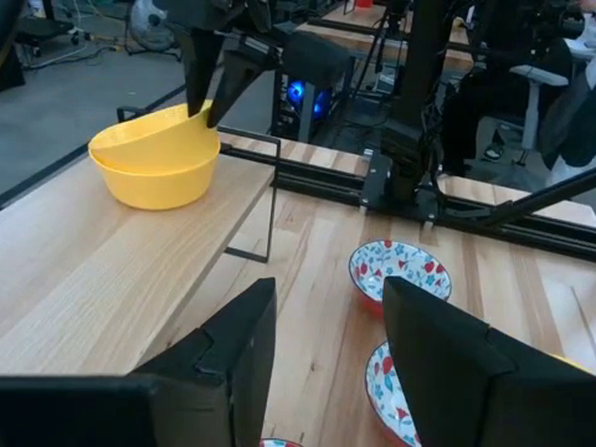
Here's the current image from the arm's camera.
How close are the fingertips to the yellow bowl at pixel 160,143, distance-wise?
28.0 cm.
